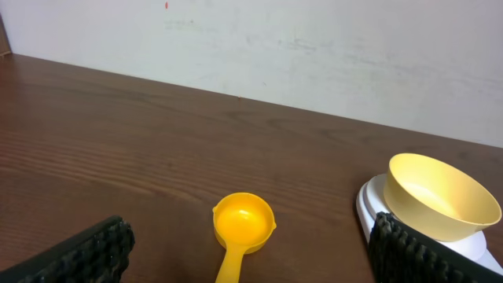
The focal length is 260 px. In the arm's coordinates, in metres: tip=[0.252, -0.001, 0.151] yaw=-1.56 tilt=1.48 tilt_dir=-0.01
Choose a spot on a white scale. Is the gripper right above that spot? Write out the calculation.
White scale: at (470, 247)
Spot straight below the gripper: below the picture
Offset right in the picture ≈ 0.275 m
Offset up in the picture ≈ 0.117 m
Picture right, in the arm's axes = (cos(yaw), sin(yaw)) = (cos(-1.56), sin(-1.56)) = (0.011, -1.000)
Picture up, in the arm's axes = (-sin(yaw), cos(yaw)) = (1.000, 0.011)
Move = offset right × picture right + offset up × picture up = 0.275 × (0.011, -1.000) + 0.117 × (1.000, 0.011) = (0.120, -0.274) m
Goal = tip + move = (0.252, -0.001) + (0.120, -0.274) = (0.372, -0.275) m
Distance to move = √(0.120² + (-0.274)²) = 0.299 m
Lined up (within 0.02 m)? 0.299 ≥ 0.02, so no
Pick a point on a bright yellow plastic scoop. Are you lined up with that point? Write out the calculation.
Bright yellow plastic scoop: at (244, 216)
Spot straight below the gripper: below the picture
Offset right in the picture ≈ 0.021 m
Offset up in the picture ≈ 0.143 m
Picture right, in the arm's axes = (cos(yaw), sin(yaw)) = (cos(-1.56), sin(-1.56)) = (0.011, -1.000)
Picture up, in the arm's axes = (-sin(yaw), cos(yaw)) = (1.000, 0.011)
Move = offset right × picture right + offset up × picture up = 0.021 × (0.011, -1.000) + 0.143 × (1.000, 0.011) = (0.143, -0.019) m
Goal = tip + move = (0.252, -0.001) + (0.143, -0.019) = (0.395, -0.020) m
Distance to move = √(0.143² + (-0.019)²) = 0.144 m
Lined up (within 0.02 m)? 0.144 ≥ 0.02, so no
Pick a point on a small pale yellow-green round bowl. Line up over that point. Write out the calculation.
Small pale yellow-green round bowl: at (437, 200)
Spot straight below the gripper: below the picture
Offset right in the picture ≈ 0.276 m
Offset up in the picture ≈ 0.184 m
Picture right, in the arm's axes = (cos(yaw), sin(yaw)) = (cos(-1.56), sin(-1.56)) = (0.011, -1.000)
Picture up, in the arm's axes = (-sin(yaw), cos(yaw)) = (1.000, 0.011)
Move = offset right × picture right + offset up × picture up = 0.276 × (0.011, -1.000) + 0.184 × (1.000, 0.011) = (0.187, -0.274) m
Goal = tip + move = (0.252, -0.001) + (0.187, -0.274) = (0.439, -0.275) m
Distance to move = √(0.187² + (-0.274)²) = 0.332 m
Lined up before moving (within 0.02 m)? 0.332 ≥ 0.02, so no
